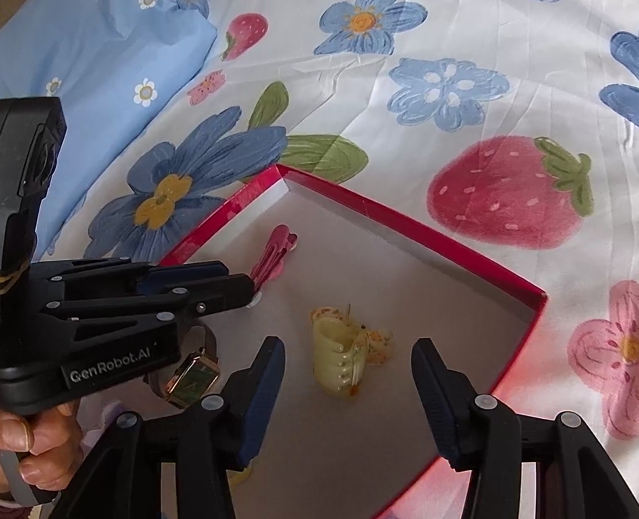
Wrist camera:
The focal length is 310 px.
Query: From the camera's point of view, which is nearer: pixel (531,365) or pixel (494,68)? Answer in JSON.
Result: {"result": "pixel (531,365)"}
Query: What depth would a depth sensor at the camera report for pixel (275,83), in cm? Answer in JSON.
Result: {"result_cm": 33.2}
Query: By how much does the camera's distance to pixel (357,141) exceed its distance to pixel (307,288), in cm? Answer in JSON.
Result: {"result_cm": 7.4}
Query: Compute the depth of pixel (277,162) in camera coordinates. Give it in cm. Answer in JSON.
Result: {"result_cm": 26.3}
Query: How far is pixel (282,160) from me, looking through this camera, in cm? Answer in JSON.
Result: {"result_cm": 26.2}
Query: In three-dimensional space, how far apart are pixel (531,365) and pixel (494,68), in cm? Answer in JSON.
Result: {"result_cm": 26.8}
